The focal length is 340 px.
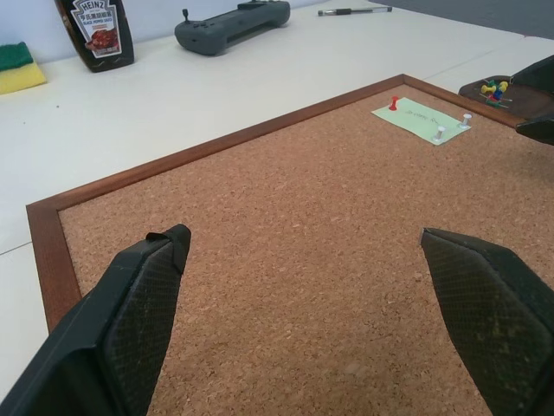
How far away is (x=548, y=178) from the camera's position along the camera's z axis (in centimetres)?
24.5

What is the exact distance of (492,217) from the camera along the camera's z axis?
0.715ft

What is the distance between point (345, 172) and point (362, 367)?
150 millimetres

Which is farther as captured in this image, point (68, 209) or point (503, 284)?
point (68, 209)

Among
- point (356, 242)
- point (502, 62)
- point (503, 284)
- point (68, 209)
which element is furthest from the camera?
point (502, 62)

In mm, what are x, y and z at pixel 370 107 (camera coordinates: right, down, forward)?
(93, -102, 339)

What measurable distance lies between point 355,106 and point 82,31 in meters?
0.40

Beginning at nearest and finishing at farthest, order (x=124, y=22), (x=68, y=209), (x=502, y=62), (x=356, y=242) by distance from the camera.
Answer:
1. (x=356, y=242)
2. (x=68, y=209)
3. (x=502, y=62)
4. (x=124, y=22)

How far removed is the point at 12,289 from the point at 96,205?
0.07 metres

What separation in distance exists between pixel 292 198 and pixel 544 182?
18.2 cm

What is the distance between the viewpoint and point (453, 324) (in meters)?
0.09

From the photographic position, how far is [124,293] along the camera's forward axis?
65mm

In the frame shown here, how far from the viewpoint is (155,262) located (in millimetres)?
78

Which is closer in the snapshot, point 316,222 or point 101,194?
point 316,222

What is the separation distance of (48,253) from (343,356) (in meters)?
0.18

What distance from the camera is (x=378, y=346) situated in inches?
6.07

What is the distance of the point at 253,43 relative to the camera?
1.784 ft

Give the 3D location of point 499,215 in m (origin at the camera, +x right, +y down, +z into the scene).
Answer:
(0.145, 0.004, 0.219)

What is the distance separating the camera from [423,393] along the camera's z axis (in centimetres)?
13.8

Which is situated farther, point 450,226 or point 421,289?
point 450,226

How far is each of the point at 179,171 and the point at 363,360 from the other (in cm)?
19.3

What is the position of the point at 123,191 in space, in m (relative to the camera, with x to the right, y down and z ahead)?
(-0.114, -0.013, 0.252)

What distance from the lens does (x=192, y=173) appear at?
0.27 metres
